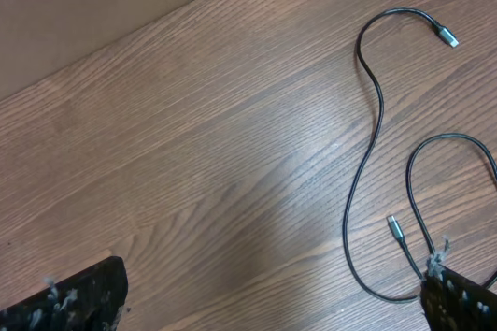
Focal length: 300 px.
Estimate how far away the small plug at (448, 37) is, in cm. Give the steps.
Physical span ≈ 3.3 cm
Endpoints: (438, 27), (456, 45)
Span in pixels = √((456 − 438)² + (45 − 27)²) = 25 px
Depth = focal length × physical span / span in pixels = 300 × 3.3 / 25 = 39.6 cm
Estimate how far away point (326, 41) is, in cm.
40.8
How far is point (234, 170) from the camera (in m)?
0.398
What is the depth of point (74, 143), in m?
0.411
